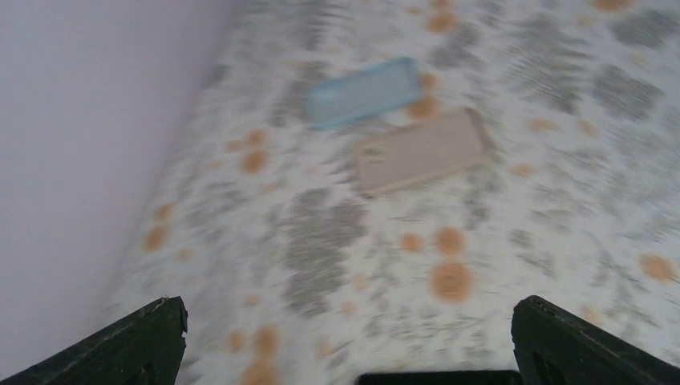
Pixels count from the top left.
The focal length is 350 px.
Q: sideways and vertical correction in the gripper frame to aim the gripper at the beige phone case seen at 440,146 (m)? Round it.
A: right: 0.11 m, then down: 0.05 m
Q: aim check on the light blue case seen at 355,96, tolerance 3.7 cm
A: yes
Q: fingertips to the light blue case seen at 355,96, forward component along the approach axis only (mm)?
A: roughly 417 mm
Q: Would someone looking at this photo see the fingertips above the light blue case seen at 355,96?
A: no
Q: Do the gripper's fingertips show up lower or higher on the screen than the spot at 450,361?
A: higher
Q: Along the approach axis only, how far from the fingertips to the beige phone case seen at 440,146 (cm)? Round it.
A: roughly 31 cm
